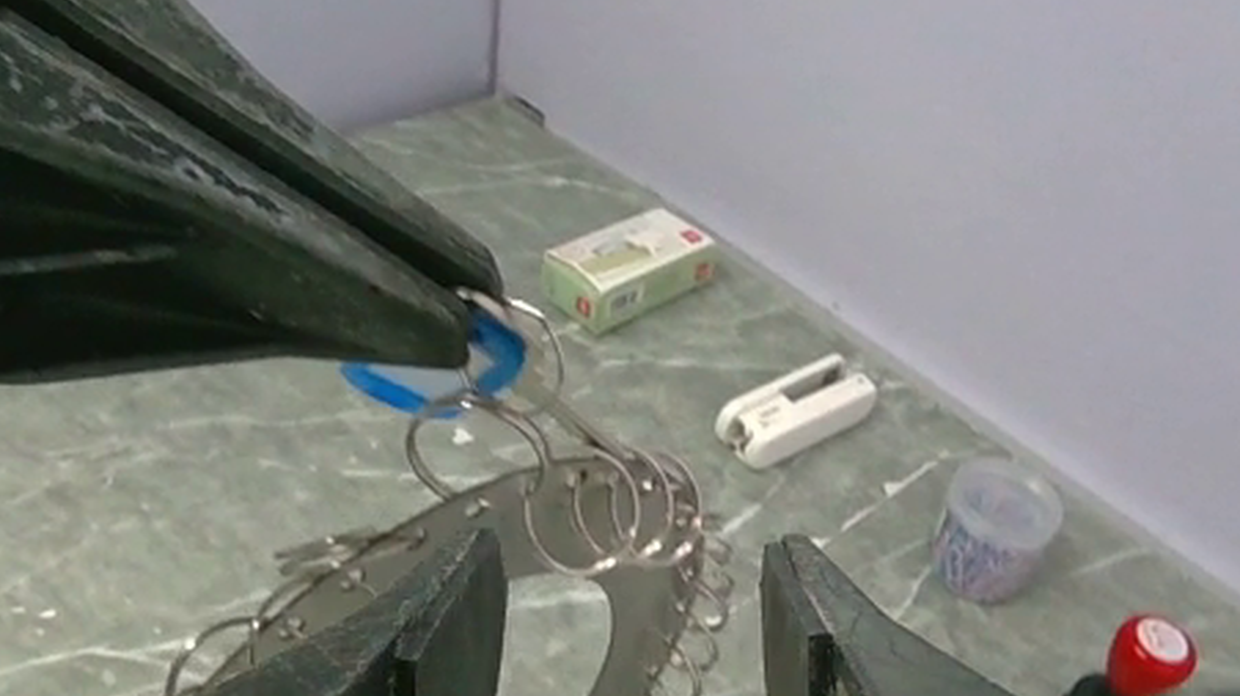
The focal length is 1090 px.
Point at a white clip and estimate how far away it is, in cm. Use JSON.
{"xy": [773, 422], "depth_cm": 62.5}
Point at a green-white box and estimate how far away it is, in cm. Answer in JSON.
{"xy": [633, 265], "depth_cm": 70.4}
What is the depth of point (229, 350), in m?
0.16
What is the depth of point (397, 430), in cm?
61.1
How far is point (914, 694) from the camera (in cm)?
9.0
